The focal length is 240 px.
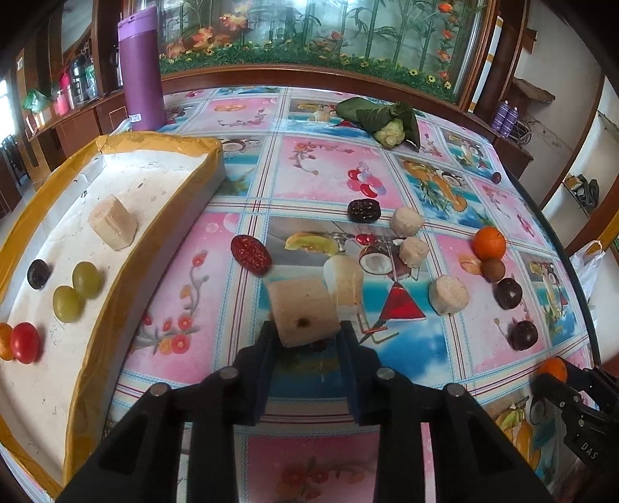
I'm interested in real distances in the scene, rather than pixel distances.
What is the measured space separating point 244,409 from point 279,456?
0.185ft

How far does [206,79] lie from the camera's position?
2.618ft

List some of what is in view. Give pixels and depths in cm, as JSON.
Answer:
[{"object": "tan cube", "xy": [304, 313], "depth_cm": 10.0}, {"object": "yellow-rimmed tray", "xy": [116, 279], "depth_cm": 8.8}, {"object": "tablecloth", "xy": [217, 294], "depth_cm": 13.7}]

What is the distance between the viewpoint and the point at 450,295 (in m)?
0.136

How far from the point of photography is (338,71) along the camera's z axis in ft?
2.713

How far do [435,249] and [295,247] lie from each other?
0.119 meters

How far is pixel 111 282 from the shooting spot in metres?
0.127

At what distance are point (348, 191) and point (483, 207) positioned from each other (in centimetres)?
19.8

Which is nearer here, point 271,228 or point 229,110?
point 271,228

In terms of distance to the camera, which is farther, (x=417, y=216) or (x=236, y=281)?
(x=417, y=216)

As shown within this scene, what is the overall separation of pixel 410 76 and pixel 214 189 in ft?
4.172

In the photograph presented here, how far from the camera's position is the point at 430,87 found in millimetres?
854

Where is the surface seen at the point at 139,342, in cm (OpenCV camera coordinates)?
(-9.9, 4.5, 11.1)

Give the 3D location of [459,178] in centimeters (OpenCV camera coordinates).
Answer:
(22.4, -12.9, 27.7)

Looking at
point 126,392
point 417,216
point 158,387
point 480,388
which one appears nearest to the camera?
point 158,387

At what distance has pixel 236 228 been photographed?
16.7cm

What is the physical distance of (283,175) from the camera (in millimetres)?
213

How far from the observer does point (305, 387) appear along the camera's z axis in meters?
0.112
